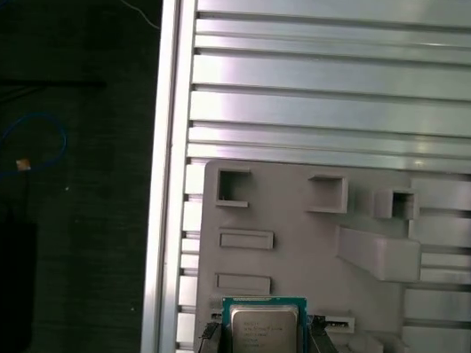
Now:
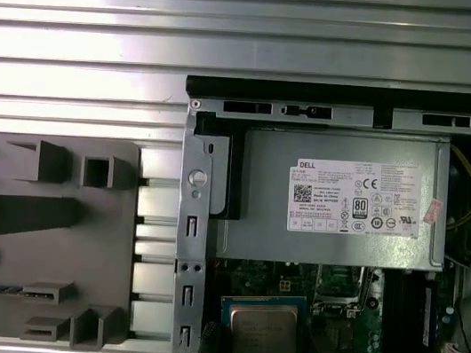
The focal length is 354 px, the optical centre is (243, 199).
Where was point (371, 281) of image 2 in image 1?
out of view
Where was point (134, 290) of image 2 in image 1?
[406, 316]
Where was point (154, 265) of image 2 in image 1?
[424, 291]
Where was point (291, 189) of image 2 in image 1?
out of view
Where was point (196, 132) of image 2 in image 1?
out of view
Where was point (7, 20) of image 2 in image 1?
[273, 52]
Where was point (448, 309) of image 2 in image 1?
out of view
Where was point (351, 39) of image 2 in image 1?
out of view
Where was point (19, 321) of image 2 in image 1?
hidden
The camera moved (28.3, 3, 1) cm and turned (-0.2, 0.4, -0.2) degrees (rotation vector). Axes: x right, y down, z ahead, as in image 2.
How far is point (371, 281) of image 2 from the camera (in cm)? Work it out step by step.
In image 1: out of view, so can't triangulate
Estimated depth ≈ 34.6 cm
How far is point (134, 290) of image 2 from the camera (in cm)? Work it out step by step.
In image 1: (406, 316)
Lens distortion: small
Corrected for the turn = (406, 316) rotated by (0.2, -0.4, 0.2) degrees = (402, 315)
Disparity in x = 402 − 134 = 268 px
Pixels from centre = 402 − 243 = 159 px
Depth = (focal length × move right − pixels from centre × move ahead) / disparity = (354 × 28.3 − 159 × 1) / 268 = (10018.2 − 159) / 268 = 9859.2 / 268 = 36.8 cm
